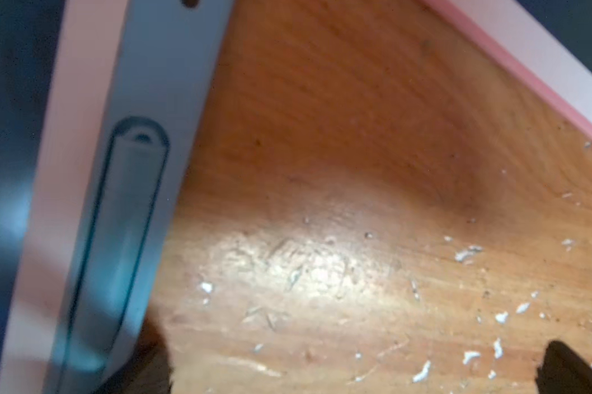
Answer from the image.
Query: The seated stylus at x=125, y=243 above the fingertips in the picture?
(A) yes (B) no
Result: (A)
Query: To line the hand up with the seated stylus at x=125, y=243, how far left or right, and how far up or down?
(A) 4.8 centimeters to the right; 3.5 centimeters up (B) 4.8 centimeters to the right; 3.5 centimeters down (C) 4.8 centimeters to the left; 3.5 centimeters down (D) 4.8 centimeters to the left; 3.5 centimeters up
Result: (D)
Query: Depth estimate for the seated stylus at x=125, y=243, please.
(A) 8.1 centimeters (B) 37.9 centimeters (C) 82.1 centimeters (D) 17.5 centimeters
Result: (A)
